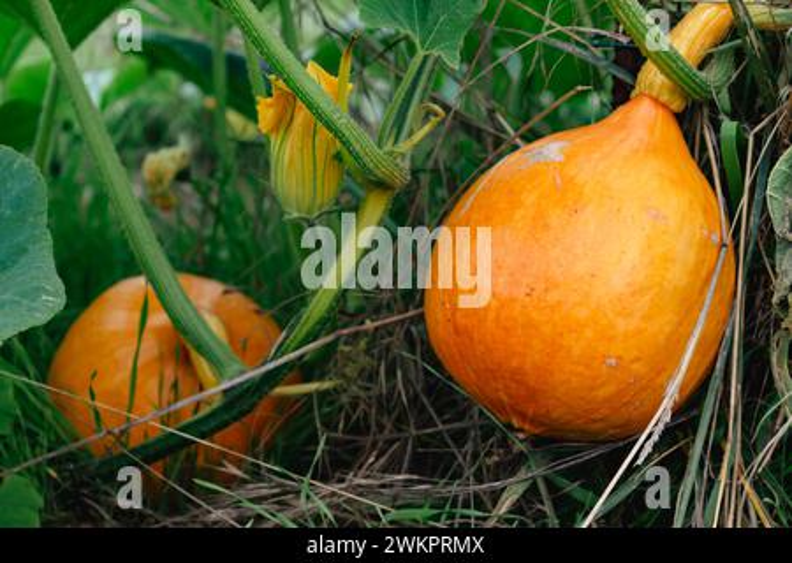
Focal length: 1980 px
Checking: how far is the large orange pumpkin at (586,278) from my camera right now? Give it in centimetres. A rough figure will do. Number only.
119
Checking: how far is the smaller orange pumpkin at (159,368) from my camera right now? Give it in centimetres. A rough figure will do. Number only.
137
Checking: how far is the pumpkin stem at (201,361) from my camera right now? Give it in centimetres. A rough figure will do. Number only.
134
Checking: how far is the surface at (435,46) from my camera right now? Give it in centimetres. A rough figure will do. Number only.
122
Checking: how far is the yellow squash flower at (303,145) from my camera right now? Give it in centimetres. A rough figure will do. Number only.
123
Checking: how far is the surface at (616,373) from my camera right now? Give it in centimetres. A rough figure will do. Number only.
121
